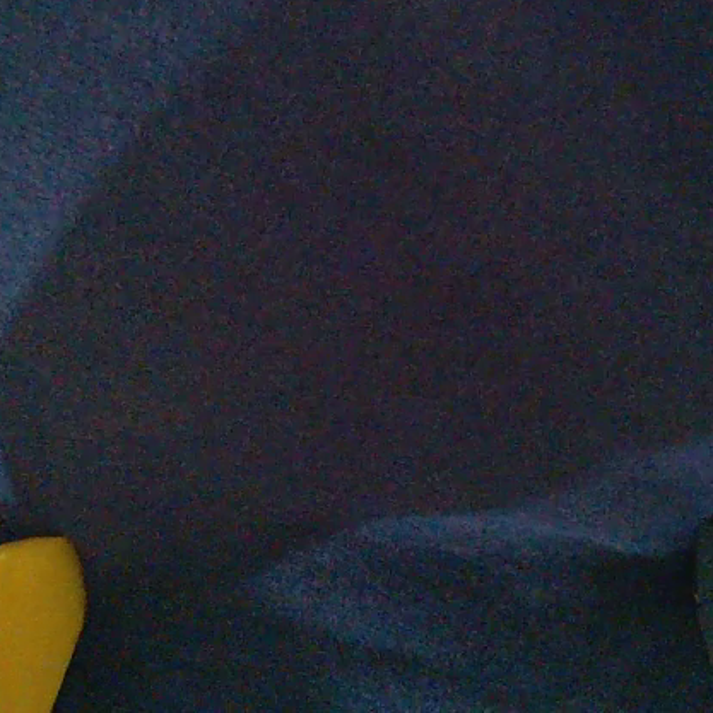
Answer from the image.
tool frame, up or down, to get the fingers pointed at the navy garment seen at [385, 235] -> up
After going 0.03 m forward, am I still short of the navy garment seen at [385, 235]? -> nope
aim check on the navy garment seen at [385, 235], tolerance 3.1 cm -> nope
